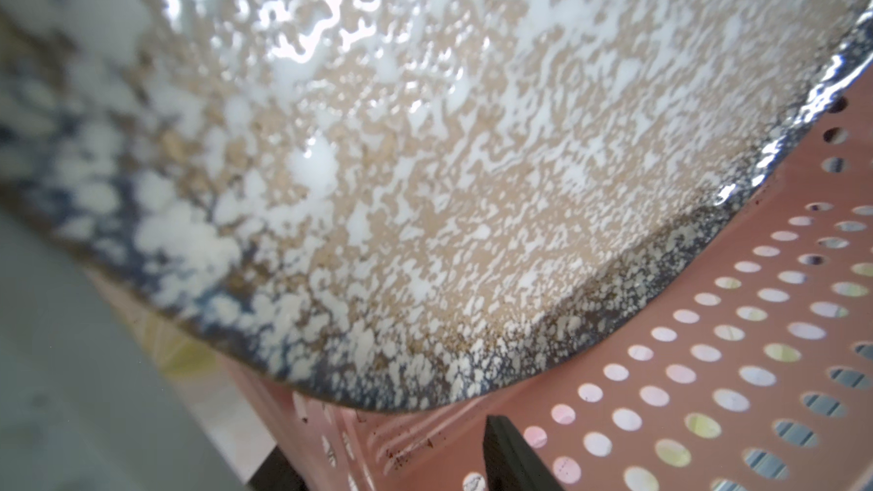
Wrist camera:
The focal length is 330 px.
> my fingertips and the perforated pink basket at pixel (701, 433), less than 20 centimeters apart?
yes
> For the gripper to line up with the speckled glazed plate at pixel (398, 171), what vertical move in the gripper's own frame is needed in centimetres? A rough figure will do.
up by 7 centimeters
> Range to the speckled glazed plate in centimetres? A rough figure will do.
roughly 7 centimeters
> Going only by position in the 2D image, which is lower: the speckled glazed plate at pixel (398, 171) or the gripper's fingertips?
the gripper's fingertips
